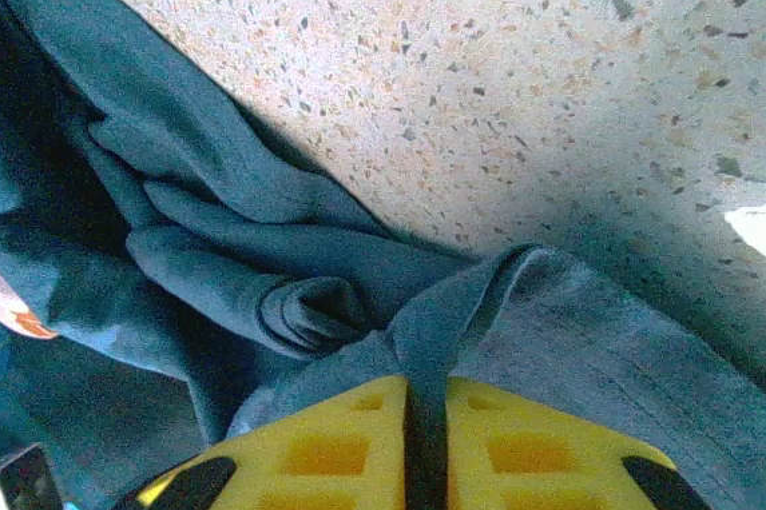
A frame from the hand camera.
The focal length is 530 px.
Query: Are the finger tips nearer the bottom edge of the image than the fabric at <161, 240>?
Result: Yes.
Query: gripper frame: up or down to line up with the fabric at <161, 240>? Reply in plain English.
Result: It's down in the gripper's frame.
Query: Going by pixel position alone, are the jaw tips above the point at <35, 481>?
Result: Yes.
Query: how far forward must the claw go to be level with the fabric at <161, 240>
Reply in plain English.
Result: Still 4.8in.
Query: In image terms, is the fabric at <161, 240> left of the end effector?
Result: Yes
